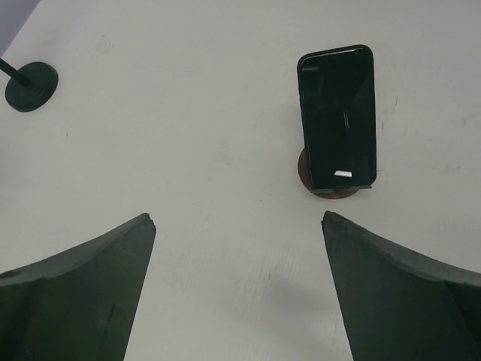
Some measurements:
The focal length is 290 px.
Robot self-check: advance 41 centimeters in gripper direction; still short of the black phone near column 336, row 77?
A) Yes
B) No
B) No
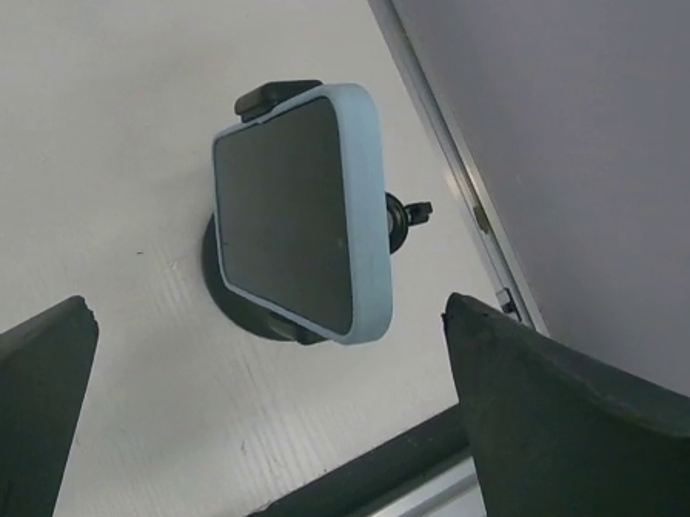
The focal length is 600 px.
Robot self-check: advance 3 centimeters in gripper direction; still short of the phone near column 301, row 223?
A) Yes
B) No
A) Yes
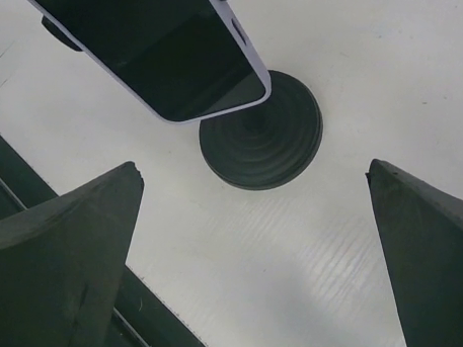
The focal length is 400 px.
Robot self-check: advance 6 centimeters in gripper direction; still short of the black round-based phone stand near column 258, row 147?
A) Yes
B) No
A) Yes
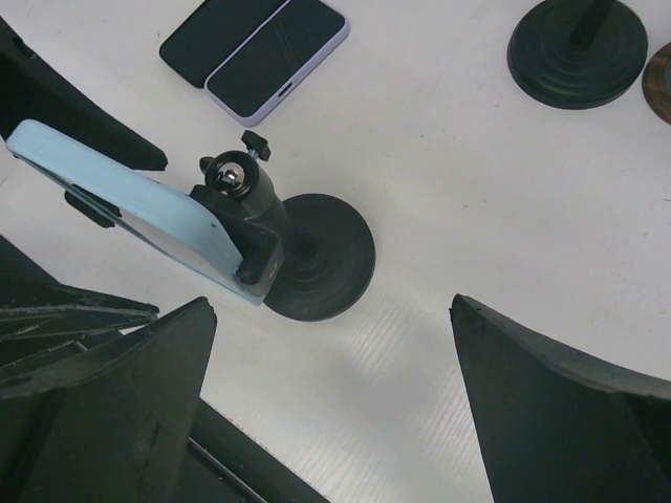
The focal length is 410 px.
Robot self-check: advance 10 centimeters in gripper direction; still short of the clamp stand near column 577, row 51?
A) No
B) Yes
B) Yes
